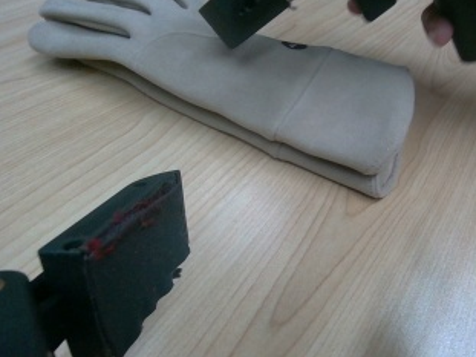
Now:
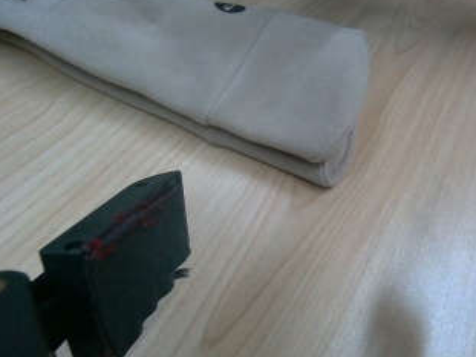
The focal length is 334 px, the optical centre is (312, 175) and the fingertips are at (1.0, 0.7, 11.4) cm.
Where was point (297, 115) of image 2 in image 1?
[352, 133]
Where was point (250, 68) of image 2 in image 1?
[311, 94]
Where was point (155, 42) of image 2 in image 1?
[232, 71]
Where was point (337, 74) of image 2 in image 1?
[387, 101]
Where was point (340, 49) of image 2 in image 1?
[389, 81]
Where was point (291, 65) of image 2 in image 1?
[348, 92]
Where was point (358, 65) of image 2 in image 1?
[405, 94]
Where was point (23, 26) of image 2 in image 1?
[127, 58]
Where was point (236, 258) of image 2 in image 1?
[298, 254]
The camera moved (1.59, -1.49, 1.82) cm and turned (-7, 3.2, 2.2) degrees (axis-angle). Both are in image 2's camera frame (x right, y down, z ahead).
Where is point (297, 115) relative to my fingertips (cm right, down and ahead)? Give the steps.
In image 1: (352, 133)
Lens distortion: small
Corrected for the turn = (352, 133) rotated by (7, -3.2, -2.2) degrees = (331, 90)
Shift in x = 331 − 297 = 34 px
Pixels from centre = 331 − 312 = 19 px
Depth = (focal length × move right − pixels from centre × move ahead) ÷ shift = (334 × 1.59 − 19 × 1.82) ÷ 34 = (531.06 − 34.58) ÷ 34 = 496.48 ÷ 34 = 14.6 cm
Right of the camera = (x − centre x) × depth ÷ focal length = (297 − 312) × 14.6 ÷ 334 = -0.7 cm
Down from the camera = (y − centre y) × depth ÷ focal length = (115 − 175) × 14.6 ÷ 334 = -2.6 cm
Offset = (right, down, depth) − fingertips = (-0.7, -2.6, 14.6) − (1.0, 0.7, 11.4) = (-1.7, -3.3, 3.2) cm
Would the fingertips close on that exact spot? no
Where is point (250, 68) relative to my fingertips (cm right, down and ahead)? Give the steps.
In image 1: (311, 94)
Lens distortion: small
Corrected for the turn = (311, 94) rotated by (7, -3.2, -2.2) degrees = (288, 49)
Shift in x = 288 − 250 = 38 px
Pixels from centre = 288 − 312 = -24 px
Depth = (focal length × move right − pixels from centre × move ahead) ÷ shift = (334 × 1.59 − (-24) × 1.82) ÷ 38 = (531.06 − (-43.68)) ÷ 38 = 574.74 ÷ 38 = 15.1 cm
Right of the camera = (x − centre x) × depth ÷ focal length = (250 − 312) × 15.1 ÷ 334 = -2.8 cm
Down from the camera = (y − centre y) × depth ÷ focal length = (68 − 175) × 15.1 ÷ 334 = -4.8 cm
Offset = (right, down, depth) − fingertips = (-2.8, -4.8, 15.1) − (1.0, 0.7, 11.4) = (-3.8, -5.5, 3.7) cm
Would the fingertips close on that exact spot? no
